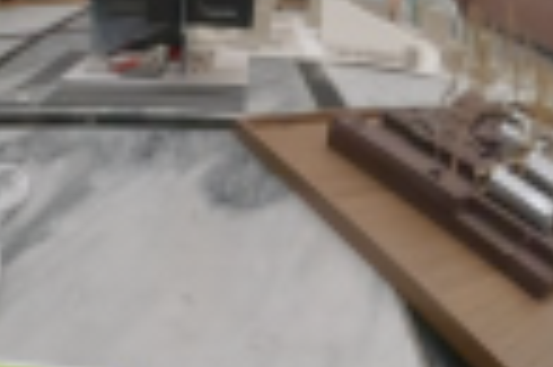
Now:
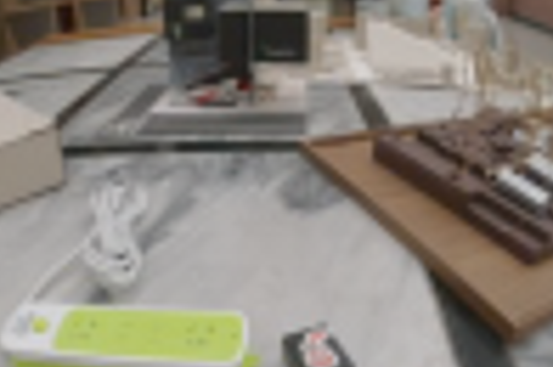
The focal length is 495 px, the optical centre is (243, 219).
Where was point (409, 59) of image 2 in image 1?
[367, 39]
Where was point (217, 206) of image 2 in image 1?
[118, 197]
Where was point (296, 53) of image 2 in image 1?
[239, 16]
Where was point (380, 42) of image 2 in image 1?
[336, 19]
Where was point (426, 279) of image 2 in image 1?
[402, 317]
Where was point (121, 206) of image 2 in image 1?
out of view
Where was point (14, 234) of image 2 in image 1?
out of view
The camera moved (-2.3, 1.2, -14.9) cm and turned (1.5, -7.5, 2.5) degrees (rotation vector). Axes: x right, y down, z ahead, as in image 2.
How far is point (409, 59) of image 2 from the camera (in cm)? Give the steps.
Same point in image 1: (367, 39)
Lens distortion: too large to triangulate
Estimated depth ≈ 113.0 cm
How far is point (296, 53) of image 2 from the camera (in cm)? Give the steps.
Same point in image 1: (239, 16)
Lens distortion: too large to triangulate
Estimated depth ≈ 80.1 cm
